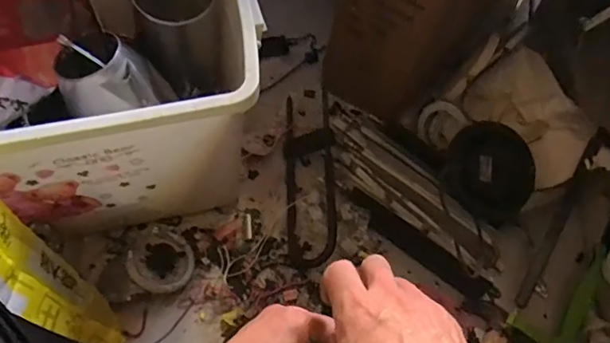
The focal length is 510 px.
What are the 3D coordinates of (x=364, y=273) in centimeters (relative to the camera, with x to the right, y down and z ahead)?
(4.1, 7.1, 35.8)

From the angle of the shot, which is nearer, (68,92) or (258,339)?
(258,339)

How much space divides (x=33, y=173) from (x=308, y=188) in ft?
1.433

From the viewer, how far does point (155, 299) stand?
29.93 inches

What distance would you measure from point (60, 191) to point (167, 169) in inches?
5.45

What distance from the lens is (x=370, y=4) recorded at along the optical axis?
32.24 inches

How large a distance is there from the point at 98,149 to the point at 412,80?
536 millimetres

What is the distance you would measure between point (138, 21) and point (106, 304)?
1.382 ft

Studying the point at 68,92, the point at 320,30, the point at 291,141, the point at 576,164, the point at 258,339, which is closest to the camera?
the point at 258,339

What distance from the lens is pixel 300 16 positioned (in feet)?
3.675

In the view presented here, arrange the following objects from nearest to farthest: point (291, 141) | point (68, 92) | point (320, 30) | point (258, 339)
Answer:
point (258, 339)
point (68, 92)
point (291, 141)
point (320, 30)

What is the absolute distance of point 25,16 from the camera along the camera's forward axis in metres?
0.776

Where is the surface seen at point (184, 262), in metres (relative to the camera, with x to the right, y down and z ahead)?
(-0.187, 0.140, 0.793)

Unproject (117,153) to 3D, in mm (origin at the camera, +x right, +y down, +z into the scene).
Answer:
(-230, -22, 627)

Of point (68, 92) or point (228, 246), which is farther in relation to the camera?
point (228, 246)

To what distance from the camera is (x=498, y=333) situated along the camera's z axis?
75.7 centimetres

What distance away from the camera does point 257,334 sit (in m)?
0.380

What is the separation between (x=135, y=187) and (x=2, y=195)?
0.160 m

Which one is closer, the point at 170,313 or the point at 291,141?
the point at 170,313

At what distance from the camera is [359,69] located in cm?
89.2

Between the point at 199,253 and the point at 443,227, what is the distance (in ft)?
1.319

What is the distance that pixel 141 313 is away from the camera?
749mm

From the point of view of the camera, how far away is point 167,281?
2.529ft
